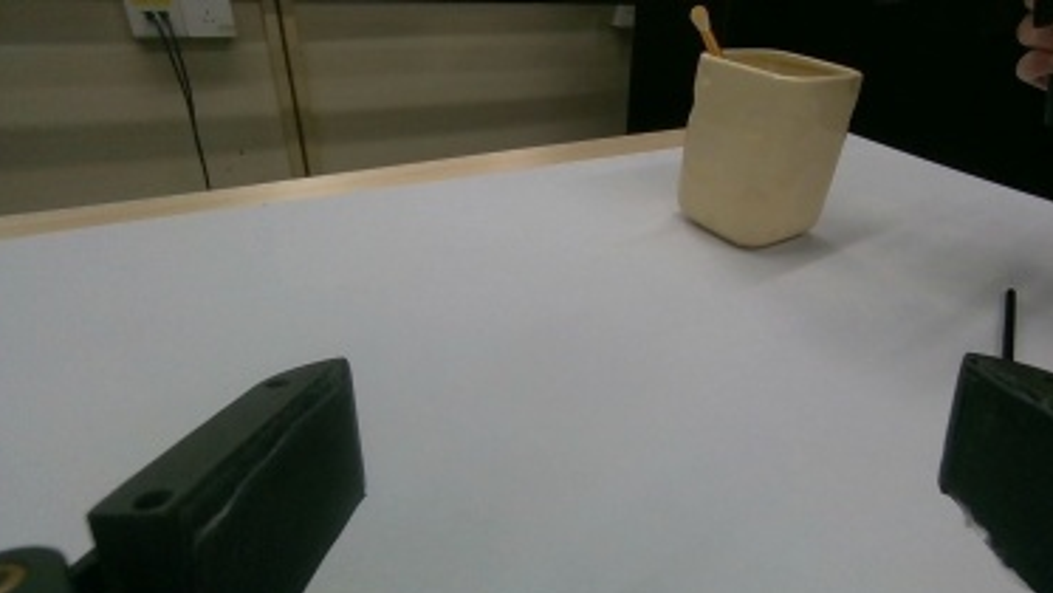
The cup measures 3.8 inches across.
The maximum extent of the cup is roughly 5.6 inches.
